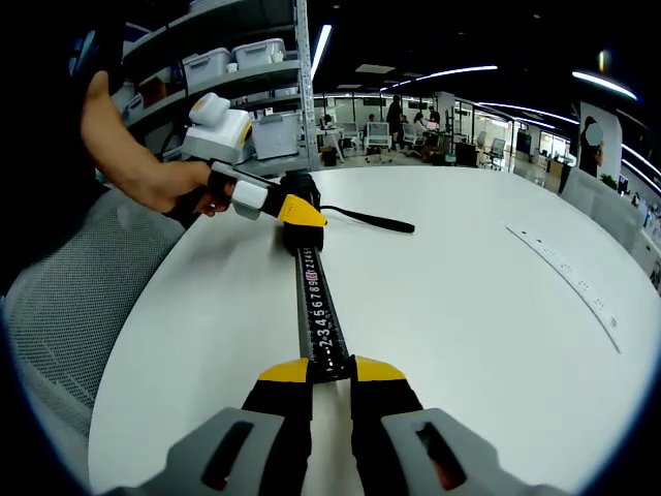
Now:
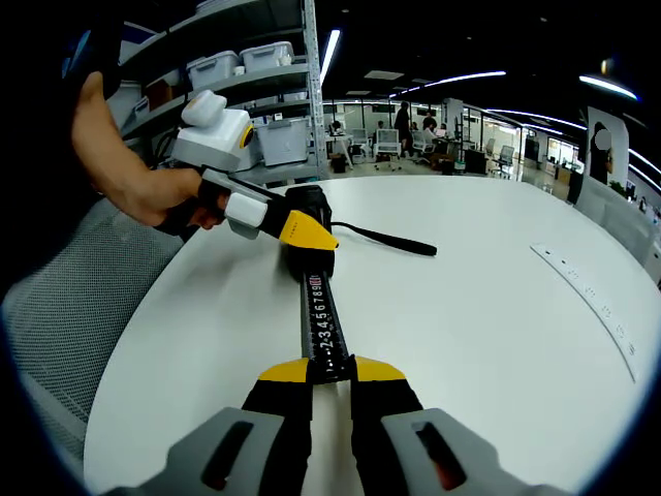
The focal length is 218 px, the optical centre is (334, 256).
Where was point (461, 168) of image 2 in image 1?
[452, 161]
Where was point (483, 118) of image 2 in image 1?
[475, 111]
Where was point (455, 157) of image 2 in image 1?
[446, 150]
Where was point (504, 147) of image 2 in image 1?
[495, 140]
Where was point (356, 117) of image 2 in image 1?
[347, 110]
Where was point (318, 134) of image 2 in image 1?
[309, 128]
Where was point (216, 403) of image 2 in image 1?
[222, 358]
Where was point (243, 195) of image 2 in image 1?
[247, 183]
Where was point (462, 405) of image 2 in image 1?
[438, 353]
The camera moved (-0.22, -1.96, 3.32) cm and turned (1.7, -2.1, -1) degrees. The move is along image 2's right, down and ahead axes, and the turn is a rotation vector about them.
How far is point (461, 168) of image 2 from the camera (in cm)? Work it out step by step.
Match in image 1: (452, 161)
Lens distortion: too large to triangulate
Depth ≈ 371.5 cm
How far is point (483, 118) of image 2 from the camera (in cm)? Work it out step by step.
Match in image 1: (475, 111)
Lens distortion: too large to triangulate
Depth ≈ 413.4 cm
